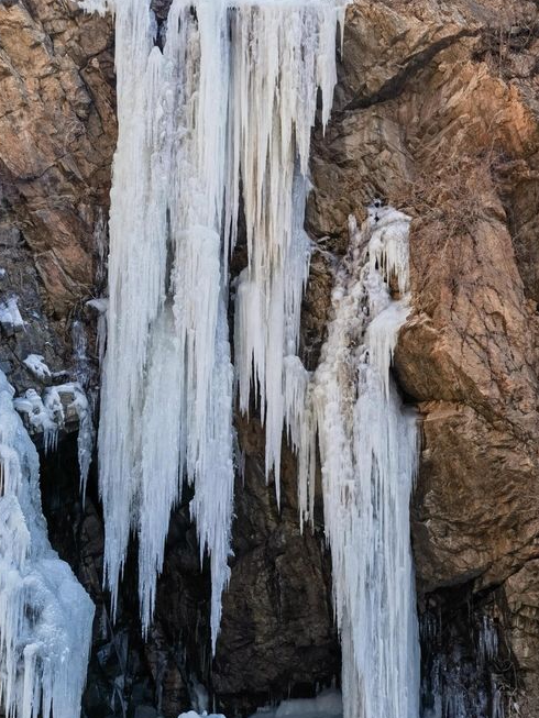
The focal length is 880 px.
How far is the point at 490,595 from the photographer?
29.2ft

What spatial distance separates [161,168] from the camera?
927 cm

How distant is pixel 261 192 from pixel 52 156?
2382 mm

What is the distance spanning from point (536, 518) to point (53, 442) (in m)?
4.80

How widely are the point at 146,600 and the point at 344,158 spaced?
16.8 feet

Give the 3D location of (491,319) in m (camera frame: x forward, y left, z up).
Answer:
(8.64, -2.16, 0.39)

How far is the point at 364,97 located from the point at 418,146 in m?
0.79

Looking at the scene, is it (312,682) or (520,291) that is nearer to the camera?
(520,291)

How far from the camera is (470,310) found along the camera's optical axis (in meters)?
8.60

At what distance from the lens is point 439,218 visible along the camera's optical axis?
8.95 metres

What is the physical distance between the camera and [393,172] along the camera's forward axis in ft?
31.1

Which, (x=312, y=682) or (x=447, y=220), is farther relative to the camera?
(x=312, y=682)

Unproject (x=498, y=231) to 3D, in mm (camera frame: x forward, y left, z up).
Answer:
(8979, -2327, 1296)

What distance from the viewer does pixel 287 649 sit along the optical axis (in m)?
10.6

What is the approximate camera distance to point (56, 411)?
8.89 m

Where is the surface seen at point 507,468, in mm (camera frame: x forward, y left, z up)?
(8476, -2266, -1046)

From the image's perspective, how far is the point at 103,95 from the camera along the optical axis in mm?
9713

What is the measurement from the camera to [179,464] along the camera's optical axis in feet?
29.8

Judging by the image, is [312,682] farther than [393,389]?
Yes

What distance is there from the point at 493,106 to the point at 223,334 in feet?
12.0

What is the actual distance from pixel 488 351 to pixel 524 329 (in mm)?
498
